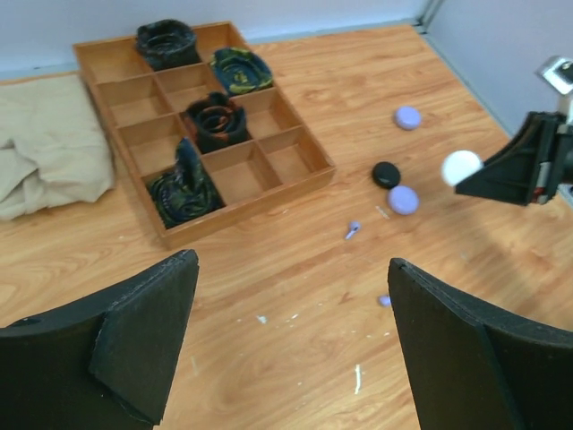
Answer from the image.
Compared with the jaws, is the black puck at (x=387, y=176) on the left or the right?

right

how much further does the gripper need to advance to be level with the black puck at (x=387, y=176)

33.5 cm

